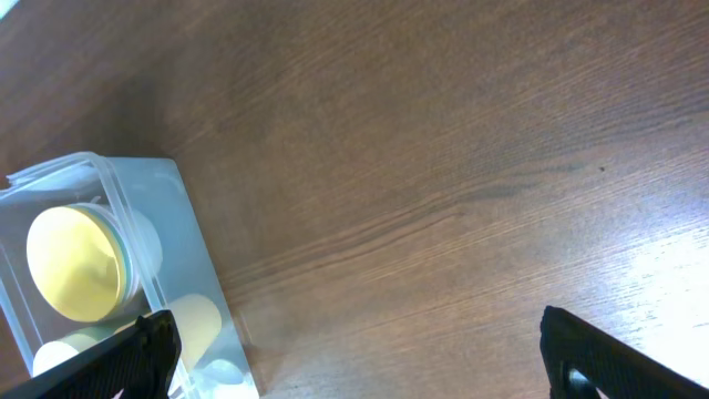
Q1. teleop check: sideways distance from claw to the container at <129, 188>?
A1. Maybe 7.6 inches left.

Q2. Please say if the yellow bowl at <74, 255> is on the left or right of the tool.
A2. Left, I think.

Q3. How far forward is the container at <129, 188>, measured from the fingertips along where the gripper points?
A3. I'd say 8.3 inches.

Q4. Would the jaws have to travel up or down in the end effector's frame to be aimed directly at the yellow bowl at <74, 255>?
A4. You'd move down.

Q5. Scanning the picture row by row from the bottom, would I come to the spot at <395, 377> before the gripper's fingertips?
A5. Yes.

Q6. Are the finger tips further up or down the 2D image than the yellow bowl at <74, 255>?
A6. The finger tips are further down in the 2D image.

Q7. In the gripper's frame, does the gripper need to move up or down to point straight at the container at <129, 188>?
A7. Shift down.

